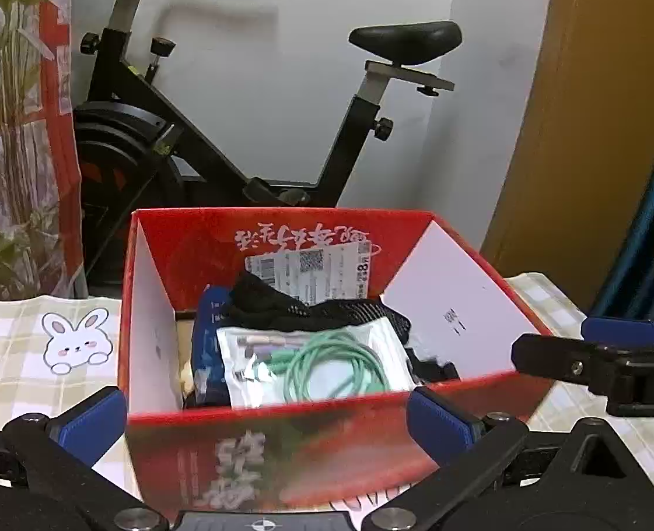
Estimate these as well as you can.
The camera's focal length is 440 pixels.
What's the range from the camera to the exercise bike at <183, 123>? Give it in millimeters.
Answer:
931 millimeters
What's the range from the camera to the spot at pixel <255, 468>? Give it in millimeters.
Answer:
231 millimeters
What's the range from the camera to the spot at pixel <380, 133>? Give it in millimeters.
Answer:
964 millimeters
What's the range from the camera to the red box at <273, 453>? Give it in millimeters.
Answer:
226 millimeters
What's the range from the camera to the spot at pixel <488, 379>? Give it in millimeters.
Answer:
254 millimeters
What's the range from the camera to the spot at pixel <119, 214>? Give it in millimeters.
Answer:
994 millimeters
